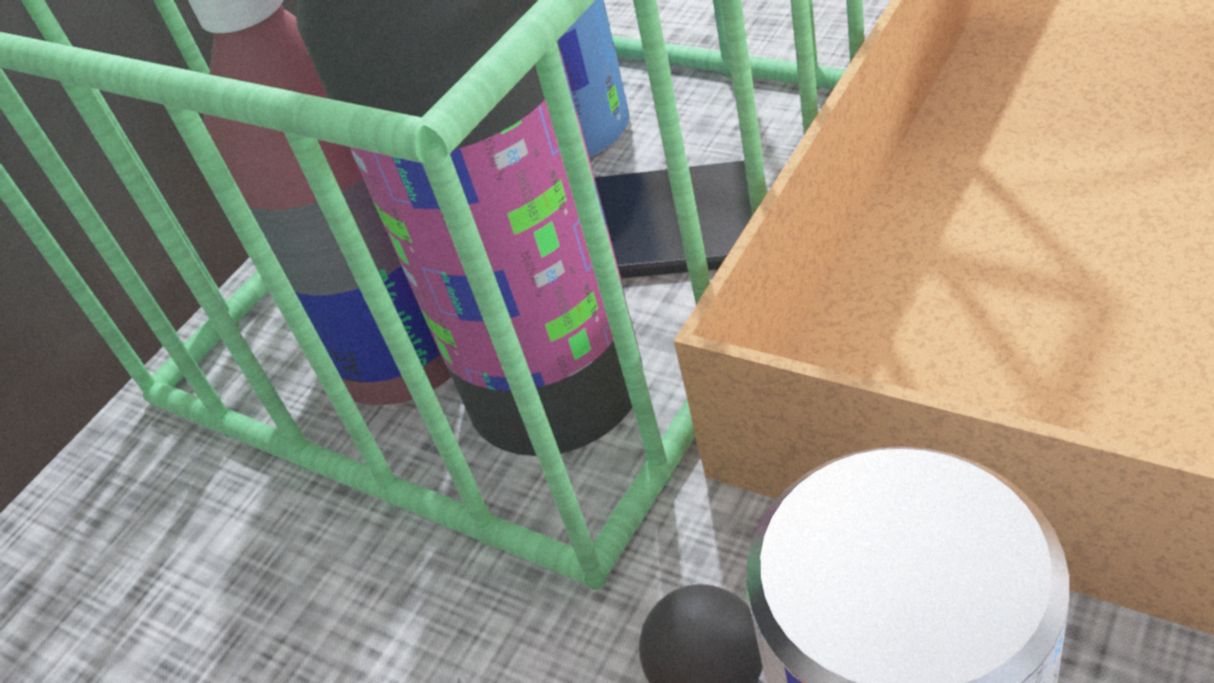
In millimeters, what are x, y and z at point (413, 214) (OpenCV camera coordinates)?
(-63, -41, 380)

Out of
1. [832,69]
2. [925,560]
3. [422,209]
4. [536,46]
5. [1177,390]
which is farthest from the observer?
[832,69]

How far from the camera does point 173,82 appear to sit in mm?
318

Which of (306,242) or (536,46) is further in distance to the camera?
(306,242)

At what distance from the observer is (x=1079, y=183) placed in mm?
505

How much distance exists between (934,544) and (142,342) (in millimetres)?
508

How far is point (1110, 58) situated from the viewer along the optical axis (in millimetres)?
561

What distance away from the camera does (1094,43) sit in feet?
1.87

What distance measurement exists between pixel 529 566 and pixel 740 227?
185 millimetres

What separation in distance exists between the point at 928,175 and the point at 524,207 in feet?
0.75

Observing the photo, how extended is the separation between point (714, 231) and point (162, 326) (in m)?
0.23

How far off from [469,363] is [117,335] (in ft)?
0.56

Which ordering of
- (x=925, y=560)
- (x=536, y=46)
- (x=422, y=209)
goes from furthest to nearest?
(x=422, y=209) > (x=536, y=46) > (x=925, y=560)

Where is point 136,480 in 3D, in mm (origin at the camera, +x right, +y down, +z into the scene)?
(-201, 59, 500)

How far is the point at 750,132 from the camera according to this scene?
43.0 cm

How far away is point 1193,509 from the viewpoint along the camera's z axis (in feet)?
1.07

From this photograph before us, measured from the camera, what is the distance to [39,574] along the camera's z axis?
47.4 centimetres

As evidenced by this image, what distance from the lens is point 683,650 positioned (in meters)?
0.35

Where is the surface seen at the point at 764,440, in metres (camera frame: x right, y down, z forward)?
(0.054, 0.034, 0.404)

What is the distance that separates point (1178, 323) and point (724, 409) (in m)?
0.18

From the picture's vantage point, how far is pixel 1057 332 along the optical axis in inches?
17.76

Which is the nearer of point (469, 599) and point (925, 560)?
point (925, 560)

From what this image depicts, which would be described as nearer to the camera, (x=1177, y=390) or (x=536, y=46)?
(x=536, y=46)
